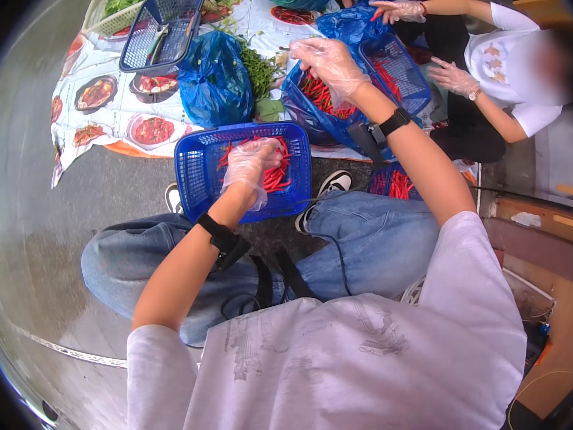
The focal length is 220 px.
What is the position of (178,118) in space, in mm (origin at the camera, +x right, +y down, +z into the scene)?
(-376, -329, 639)

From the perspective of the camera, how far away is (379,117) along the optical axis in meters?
0.279

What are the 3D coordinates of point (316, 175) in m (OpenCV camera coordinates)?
(0.109, -0.141, 0.783)

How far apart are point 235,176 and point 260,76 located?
0.483 meters

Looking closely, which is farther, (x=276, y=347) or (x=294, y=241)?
(x=294, y=241)

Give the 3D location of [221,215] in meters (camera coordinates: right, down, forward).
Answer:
(-0.103, 0.001, 0.339)

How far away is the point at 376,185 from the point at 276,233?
44.7 cm

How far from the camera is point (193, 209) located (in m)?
0.560

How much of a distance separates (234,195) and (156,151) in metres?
0.491

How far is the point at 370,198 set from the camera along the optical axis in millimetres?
576

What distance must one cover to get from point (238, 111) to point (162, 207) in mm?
411

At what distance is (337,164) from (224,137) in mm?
425

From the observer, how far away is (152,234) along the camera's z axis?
0.312 metres

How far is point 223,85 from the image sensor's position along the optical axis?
1.798ft

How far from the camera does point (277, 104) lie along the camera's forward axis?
69.3cm

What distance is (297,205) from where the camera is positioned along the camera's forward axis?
0.557 meters

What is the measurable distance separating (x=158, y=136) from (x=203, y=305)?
585mm

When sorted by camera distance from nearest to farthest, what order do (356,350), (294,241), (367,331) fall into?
(356,350)
(367,331)
(294,241)

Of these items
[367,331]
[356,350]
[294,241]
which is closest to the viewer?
[356,350]

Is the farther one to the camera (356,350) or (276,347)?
(276,347)

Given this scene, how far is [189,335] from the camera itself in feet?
1.106

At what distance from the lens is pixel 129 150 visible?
1.980 feet
